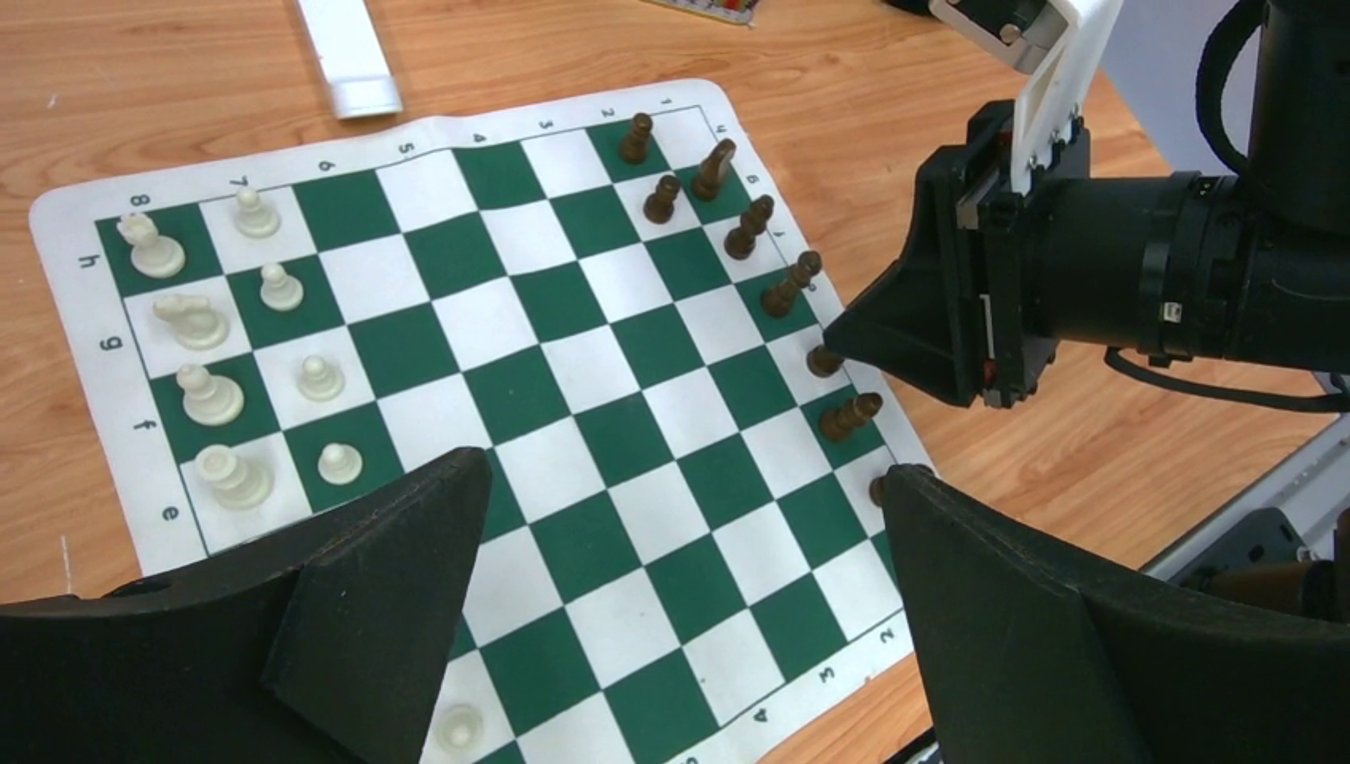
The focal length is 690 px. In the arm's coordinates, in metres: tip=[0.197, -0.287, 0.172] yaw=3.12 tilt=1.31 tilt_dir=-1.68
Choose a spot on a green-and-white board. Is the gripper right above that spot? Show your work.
Green-and-white board: at (542, 382)
Spot straight below the gripper: (567, 581)
Gap right in the image ≈ -0.020 m
Gap up in the image ≈ 0.087 m
Image right, in the arm's axes = (cos(yaw), sin(yaw)) = (cos(3.12), sin(3.12)) = (-1.000, 0.022)
Image up, in the arm's axes = (-sin(yaw), cos(yaw)) = (-0.022, -1.000)
Move = gap right × image right + gap up × image up = -0.020 × (-1.000, 0.022) + 0.087 × (-0.022, -1.000) = (0.018, -0.087) m
Goal = tip + move = (0.197, -0.287) + (0.018, -0.087) = (0.215, -0.374) m
Distance to move = √(0.018² + (-0.087)²) = 0.089 m
Lined up (within 0.02 m)? 0.089 ≥ 0.02, so no
